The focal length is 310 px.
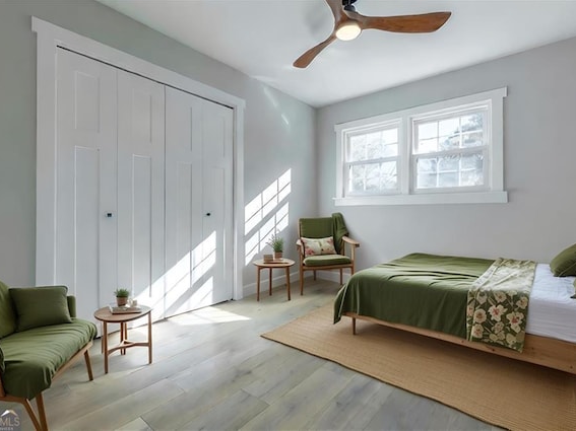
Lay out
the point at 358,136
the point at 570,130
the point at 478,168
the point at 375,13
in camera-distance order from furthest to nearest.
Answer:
the point at 358,136
the point at 478,168
the point at 570,130
the point at 375,13

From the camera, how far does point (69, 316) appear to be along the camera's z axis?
1.84 meters

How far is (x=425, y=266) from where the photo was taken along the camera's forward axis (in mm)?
2980

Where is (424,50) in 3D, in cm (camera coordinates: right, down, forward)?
(136, -166, 316)

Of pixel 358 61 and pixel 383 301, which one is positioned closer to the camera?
pixel 383 301

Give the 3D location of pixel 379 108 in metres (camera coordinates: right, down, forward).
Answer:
(1.22, -1.45, 4.22)

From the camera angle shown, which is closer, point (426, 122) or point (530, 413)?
point (530, 413)

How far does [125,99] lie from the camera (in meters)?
2.61

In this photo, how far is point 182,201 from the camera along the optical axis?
10.0 ft

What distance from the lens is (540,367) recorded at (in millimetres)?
2056

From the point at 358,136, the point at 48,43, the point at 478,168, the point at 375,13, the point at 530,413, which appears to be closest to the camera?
the point at 530,413

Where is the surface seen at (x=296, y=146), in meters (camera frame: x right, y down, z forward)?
(0.11, -0.99, 4.47)

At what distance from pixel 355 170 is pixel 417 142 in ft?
2.99

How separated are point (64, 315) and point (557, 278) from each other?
3363 millimetres

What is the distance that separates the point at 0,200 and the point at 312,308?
2.71 m

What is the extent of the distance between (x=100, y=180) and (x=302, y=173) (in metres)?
2.76

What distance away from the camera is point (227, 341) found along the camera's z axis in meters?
2.48

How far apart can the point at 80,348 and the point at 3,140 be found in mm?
1436

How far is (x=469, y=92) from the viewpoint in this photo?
355 centimetres

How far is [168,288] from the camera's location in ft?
9.66

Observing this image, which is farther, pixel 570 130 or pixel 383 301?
pixel 570 130

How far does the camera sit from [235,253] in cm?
362

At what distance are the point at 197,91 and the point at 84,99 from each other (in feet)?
3.53
